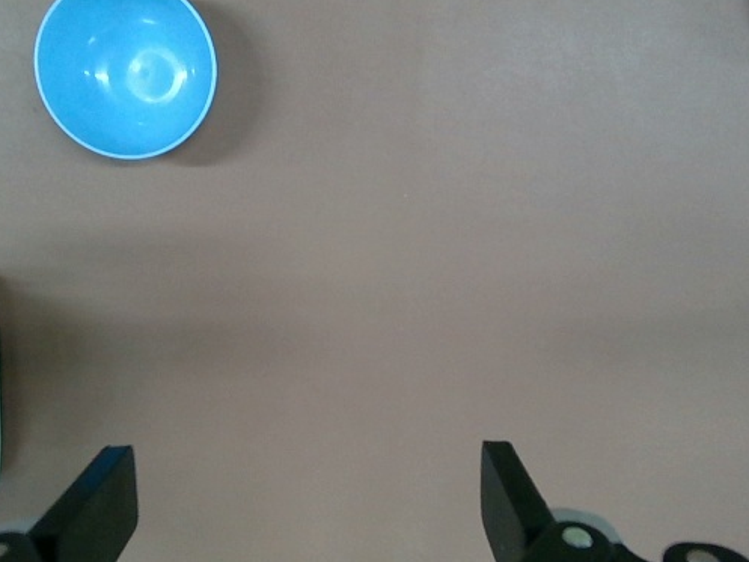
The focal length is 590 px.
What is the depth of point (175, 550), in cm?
55.9
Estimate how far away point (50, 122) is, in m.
0.490
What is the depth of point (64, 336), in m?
0.521
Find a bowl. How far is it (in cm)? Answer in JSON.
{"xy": [124, 61], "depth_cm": 47.1}
